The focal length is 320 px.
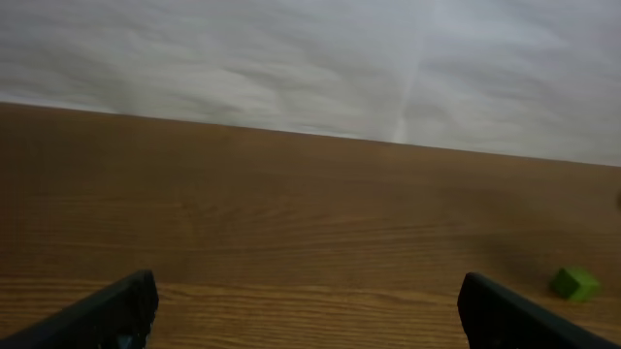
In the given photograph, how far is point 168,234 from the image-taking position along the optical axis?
1.156ft

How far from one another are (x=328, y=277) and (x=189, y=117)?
44.9 cm

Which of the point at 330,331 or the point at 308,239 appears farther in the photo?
the point at 308,239

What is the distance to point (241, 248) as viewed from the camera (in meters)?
0.35

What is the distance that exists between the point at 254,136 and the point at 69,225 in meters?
0.34

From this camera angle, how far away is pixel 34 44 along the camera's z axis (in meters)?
0.54

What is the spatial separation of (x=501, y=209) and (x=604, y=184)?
1.082 feet

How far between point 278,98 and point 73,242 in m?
0.41

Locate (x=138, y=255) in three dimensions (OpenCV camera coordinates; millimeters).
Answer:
(-169, 82, 320)

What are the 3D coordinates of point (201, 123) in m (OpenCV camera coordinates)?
(-0.204, -0.103, 0.627)

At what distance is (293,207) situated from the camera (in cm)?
42.6

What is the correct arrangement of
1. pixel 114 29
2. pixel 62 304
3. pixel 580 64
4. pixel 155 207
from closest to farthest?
pixel 62 304
pixel 155 207
pixel 114 29
pixel 580 64

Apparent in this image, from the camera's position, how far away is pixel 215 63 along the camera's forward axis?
0.58 m

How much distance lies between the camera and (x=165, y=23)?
537 millimetres

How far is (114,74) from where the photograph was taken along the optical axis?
0.57 metres

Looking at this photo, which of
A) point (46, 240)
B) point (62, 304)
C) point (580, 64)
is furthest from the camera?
point (580, 64)

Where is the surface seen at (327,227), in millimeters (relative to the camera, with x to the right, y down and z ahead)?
(30, 66, 399)

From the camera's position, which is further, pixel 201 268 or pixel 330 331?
pixel 201 268

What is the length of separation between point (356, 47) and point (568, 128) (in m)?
0.51

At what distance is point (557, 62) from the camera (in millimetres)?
606

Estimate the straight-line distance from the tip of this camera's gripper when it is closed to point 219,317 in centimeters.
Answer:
21.0

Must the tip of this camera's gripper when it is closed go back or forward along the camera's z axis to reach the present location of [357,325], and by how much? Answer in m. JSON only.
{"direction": "forward", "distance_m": 0.187}

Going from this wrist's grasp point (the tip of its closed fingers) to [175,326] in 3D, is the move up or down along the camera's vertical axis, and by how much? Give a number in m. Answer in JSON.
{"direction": "down", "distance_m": 0.090}

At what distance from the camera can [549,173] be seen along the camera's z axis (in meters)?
0.65

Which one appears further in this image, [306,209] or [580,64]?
[580,64]

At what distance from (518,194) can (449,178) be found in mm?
120

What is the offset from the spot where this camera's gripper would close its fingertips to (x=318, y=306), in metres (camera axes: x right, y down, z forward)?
(0.014, 0.088, 0.199)
